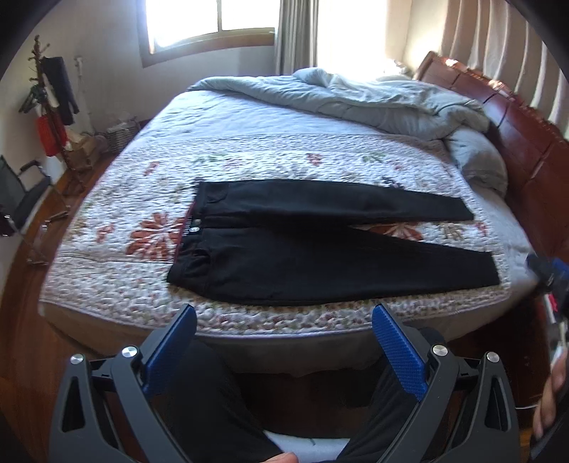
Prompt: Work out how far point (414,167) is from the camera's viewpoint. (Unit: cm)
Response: Around 70.0 centimeters.

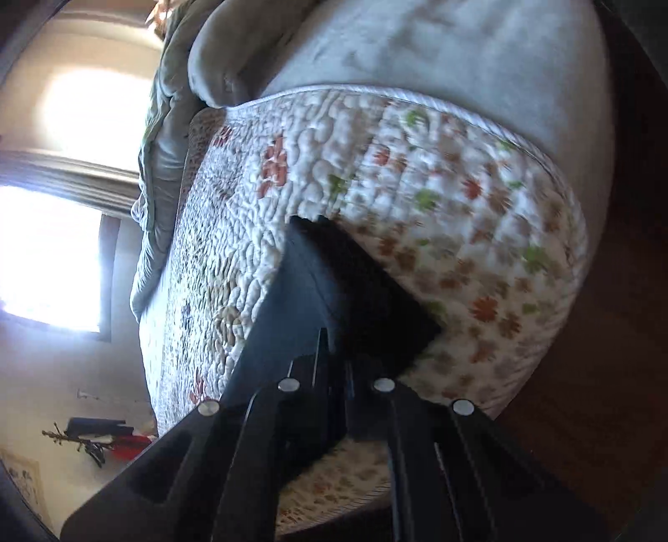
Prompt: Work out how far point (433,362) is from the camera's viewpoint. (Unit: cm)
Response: Around 12.0 centimeters.

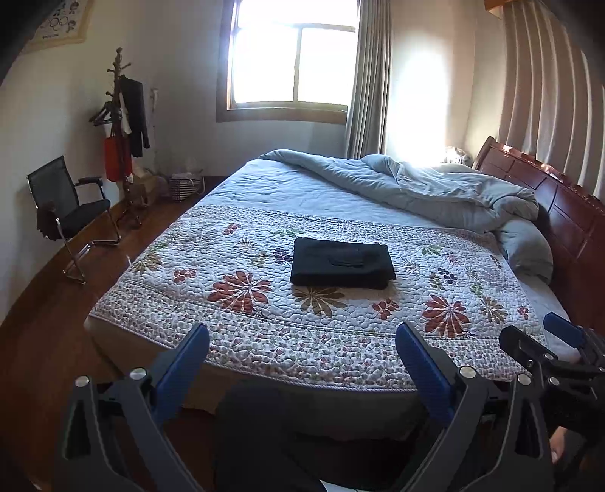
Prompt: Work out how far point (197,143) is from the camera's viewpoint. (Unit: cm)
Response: Around 218.6 centimeters.

